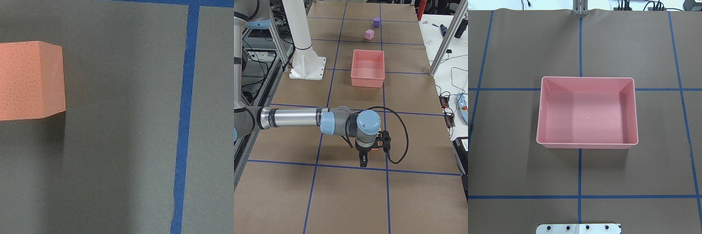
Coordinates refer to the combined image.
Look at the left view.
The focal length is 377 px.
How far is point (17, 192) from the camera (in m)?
0.361
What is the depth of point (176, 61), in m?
0.347
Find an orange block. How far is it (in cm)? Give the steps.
Position in the image: (14, 81)
Edge pixels: (12, 42), (17, 119)
Span in pixels = √((17 − 12)² + (119 − 42)²) = 77 px
Physical span ≈ 6.0 cm
Depth = focal length × physical span ÷ span in pixels = 377 × 6.0 ÷ 77 = 29.4 cm
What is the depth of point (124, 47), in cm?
34.9
